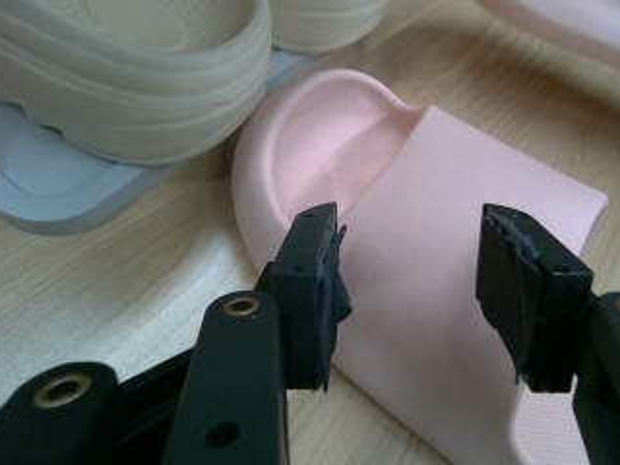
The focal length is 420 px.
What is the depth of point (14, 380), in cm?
13.2
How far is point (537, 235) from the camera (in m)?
0.088
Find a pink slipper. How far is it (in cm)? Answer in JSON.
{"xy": [341, 146], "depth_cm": 18.4}
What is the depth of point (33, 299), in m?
0.143
